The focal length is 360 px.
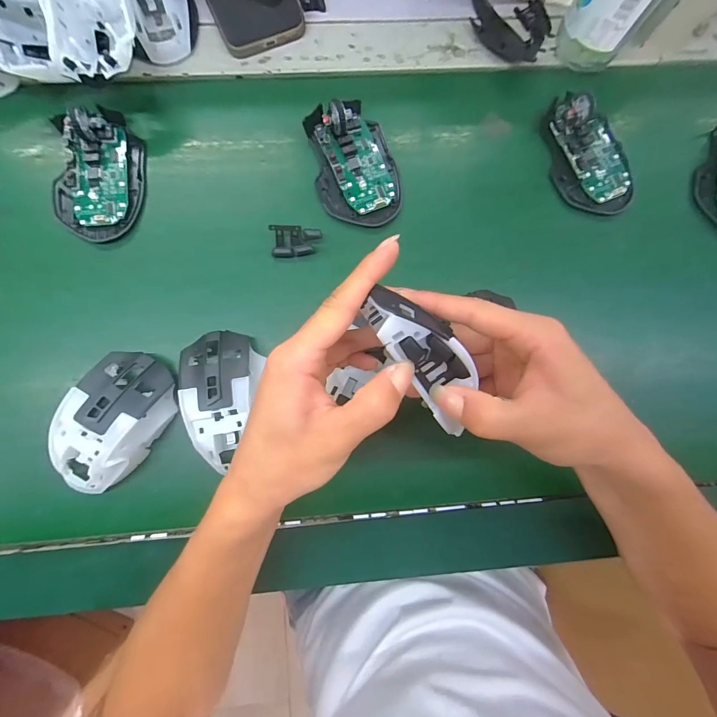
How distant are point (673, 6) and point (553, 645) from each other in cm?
60.8

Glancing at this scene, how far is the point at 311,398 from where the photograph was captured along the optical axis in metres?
0.183

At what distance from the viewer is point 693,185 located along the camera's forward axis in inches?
13.33

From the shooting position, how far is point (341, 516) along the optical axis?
11.97 inches

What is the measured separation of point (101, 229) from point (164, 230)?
49 millimetres

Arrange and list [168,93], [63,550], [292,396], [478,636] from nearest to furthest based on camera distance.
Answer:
[292,396] → [63,550] → [478,636] → [168,93]

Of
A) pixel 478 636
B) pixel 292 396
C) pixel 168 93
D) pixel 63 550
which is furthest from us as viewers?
pixel 168 93

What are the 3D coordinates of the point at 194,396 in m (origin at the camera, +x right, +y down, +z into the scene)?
(-0.122, 0.028, 0.266)

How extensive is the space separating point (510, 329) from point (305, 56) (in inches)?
12.75

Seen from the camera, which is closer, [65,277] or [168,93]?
[65,277]

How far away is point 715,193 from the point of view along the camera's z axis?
32.9cm

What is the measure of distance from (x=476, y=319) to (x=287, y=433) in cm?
12.2

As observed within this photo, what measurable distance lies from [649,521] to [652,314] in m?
0.390

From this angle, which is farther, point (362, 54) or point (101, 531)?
point (362, 54)

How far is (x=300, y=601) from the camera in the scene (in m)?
0.437

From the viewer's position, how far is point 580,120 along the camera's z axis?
0.318m

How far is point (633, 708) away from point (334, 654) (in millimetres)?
393

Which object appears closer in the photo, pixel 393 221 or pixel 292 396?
pixel 292 396

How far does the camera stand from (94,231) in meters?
0.302

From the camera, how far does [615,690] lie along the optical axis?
0.449 metres

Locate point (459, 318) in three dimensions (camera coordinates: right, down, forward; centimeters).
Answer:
(5.8, -2.3, 20.7)

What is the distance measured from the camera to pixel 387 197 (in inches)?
12.38

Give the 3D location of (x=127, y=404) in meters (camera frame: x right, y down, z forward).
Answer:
(-0.174, 0.034, 0.269)
